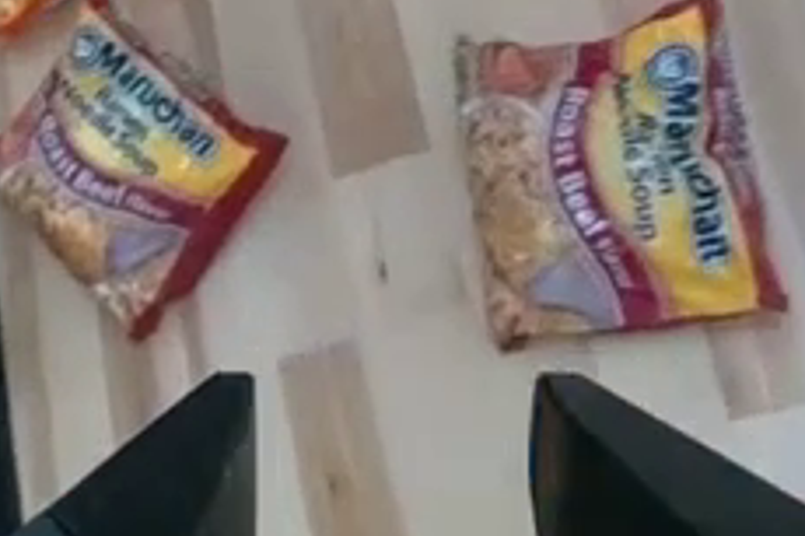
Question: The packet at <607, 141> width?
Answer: 10.8 cm wide.

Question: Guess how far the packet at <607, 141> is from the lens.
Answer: I'd estimate 43.8 cm.

